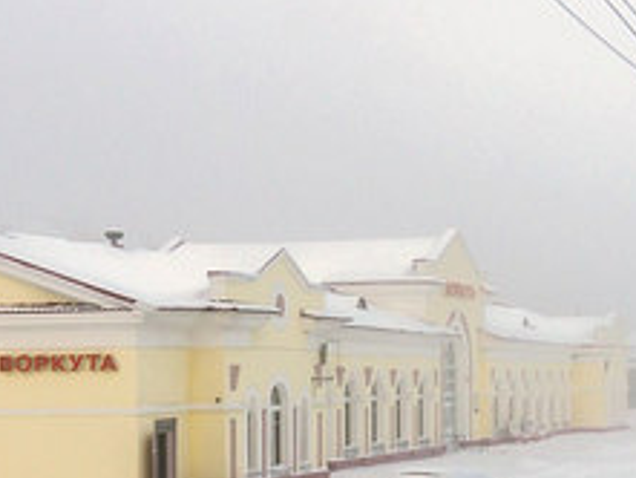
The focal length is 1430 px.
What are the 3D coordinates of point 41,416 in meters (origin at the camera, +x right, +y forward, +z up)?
(-6.16, 33.95, -4.03)

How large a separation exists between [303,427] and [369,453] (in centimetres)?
825

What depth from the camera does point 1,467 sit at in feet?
113

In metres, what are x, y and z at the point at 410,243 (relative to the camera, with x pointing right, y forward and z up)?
(3.87, 59.93, -0.17)

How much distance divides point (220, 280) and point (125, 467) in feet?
16.9

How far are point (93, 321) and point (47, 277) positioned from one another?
4.86 ft

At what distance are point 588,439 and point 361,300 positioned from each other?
21.6 m

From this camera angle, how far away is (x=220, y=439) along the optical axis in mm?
35564

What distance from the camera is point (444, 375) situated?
187 ft

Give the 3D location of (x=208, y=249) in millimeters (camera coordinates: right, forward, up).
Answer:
(-3951, 54549, -373)

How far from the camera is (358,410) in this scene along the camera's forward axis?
4701 centimetres

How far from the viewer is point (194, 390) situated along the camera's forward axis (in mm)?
35646

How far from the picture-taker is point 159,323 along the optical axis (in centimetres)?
3386

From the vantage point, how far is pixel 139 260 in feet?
131

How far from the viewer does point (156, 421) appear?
3402 centimetres

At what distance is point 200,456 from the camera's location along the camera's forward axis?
3555 centimetres

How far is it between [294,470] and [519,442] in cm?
2726
